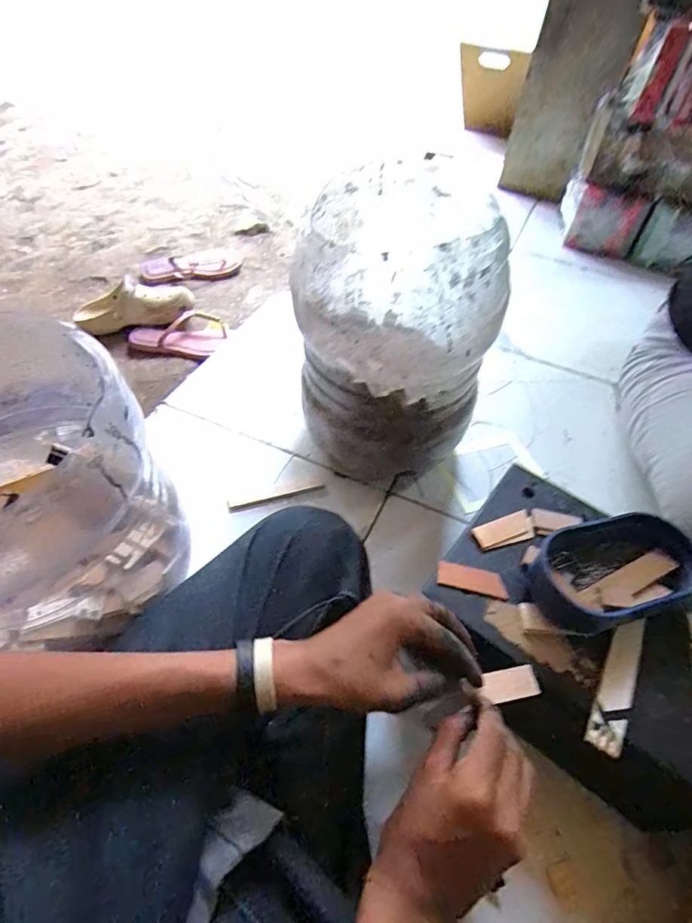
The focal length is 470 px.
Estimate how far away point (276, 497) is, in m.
0.638
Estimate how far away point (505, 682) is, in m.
0.376
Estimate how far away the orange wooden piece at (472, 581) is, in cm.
42.6
